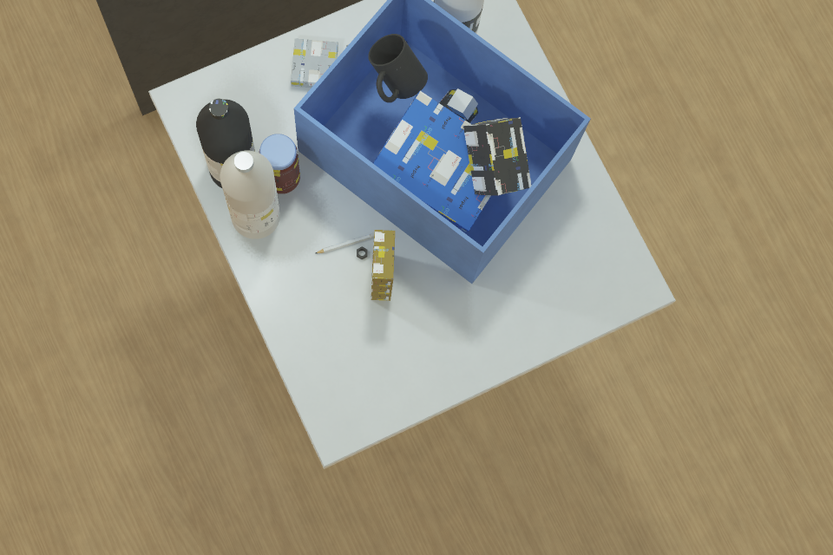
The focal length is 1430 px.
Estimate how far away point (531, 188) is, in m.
2.377
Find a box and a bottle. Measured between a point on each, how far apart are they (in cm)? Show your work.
Box: pixel (383, 264), depth: about 239.4 cm
Bottle: pixel (223, 133), depth: about 233.0 cm
Gap in the image plane: about 33.5 cm
Depth gap = 239.4 - 233.0 = 6.4 cm
Total distance = sqrt(gap in the image plane^2 + depth gap^2) = sqrt(33.5^2 + 6.4^2) = 34.1 cm
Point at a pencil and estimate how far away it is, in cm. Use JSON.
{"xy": [346, 243], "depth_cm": 255.8}
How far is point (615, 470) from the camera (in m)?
3.414
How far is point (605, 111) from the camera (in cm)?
363.0
